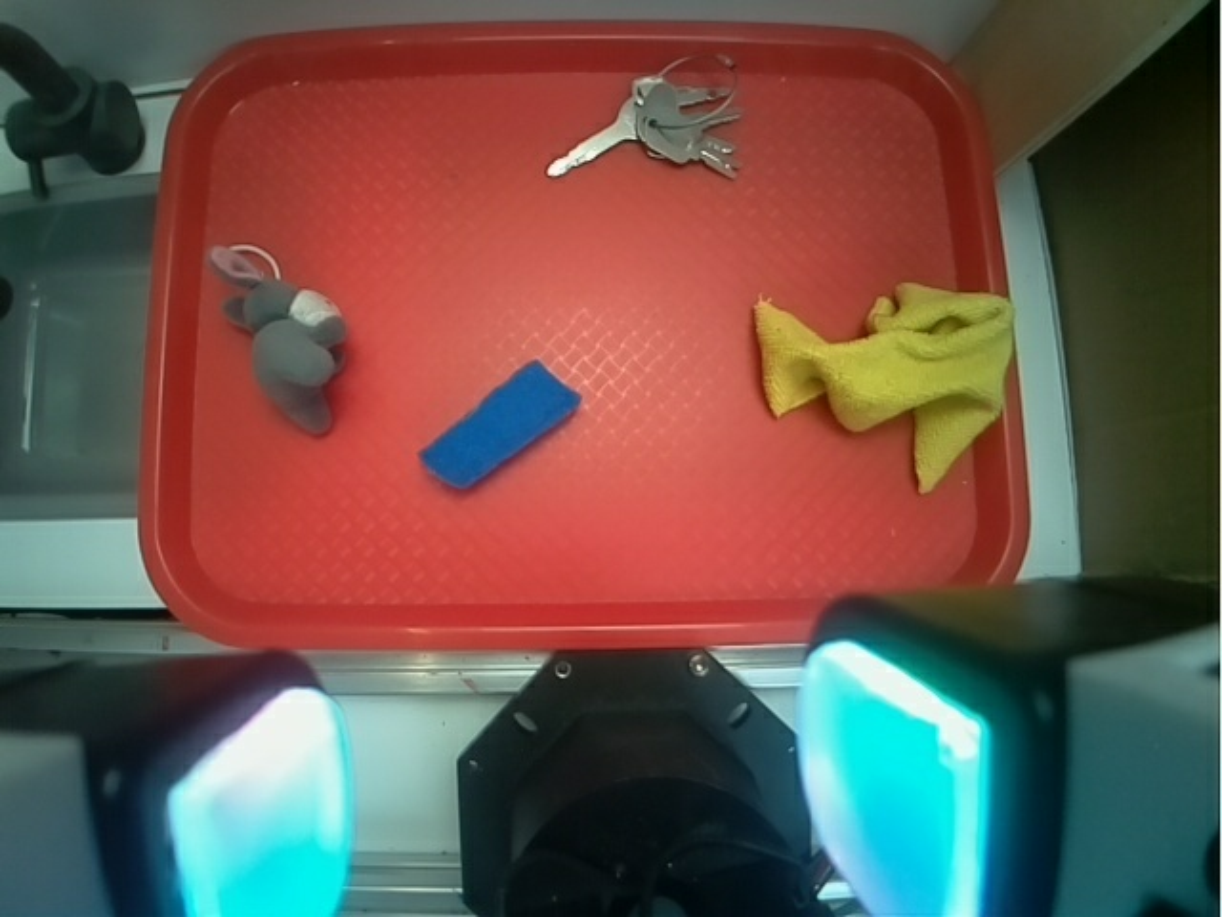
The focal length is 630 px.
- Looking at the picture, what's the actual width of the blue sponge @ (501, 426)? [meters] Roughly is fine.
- 0.03 m
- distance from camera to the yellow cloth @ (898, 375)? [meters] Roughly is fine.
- Roughly 0.29 m.
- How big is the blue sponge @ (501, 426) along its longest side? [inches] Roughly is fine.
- I make the blue sponge @ (501, 426) about 3 in.
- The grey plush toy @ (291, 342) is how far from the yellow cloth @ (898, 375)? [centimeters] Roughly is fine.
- Best guess: 27 cm.
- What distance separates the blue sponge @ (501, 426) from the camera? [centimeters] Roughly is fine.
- Approximately 29 cm.
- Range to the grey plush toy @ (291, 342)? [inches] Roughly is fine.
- 10 in or so.
